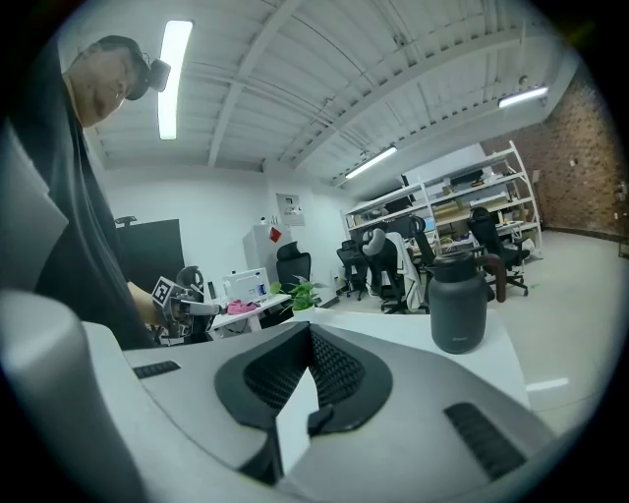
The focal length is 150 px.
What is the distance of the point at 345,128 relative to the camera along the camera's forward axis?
1828 mm

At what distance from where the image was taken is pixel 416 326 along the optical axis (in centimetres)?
37.2

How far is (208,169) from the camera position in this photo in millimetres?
1913

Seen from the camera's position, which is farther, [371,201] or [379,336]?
[371,201]

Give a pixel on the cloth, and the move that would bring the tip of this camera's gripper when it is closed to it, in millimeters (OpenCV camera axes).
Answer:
(241,306), offset (-501, 359, 837)

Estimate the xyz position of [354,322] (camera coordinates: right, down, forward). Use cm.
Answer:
(15.7, 29.1, 52.7)

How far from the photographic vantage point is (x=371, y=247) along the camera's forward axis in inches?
53.63

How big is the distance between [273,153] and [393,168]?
9.414ft

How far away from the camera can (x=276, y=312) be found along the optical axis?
4.705 ft

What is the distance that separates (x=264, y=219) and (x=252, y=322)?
1.345 metres

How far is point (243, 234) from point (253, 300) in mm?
1352

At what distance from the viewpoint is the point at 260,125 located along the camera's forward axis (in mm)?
1664

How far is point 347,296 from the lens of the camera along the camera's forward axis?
285.9cm

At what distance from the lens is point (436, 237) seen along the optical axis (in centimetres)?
205.0

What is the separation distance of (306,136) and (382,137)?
4.999ft

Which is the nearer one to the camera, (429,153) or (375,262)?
(375,262)

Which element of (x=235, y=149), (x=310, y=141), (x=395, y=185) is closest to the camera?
(x=235, y=149)

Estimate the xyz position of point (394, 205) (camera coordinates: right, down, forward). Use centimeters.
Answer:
(271.9, -140.2, 453.5)
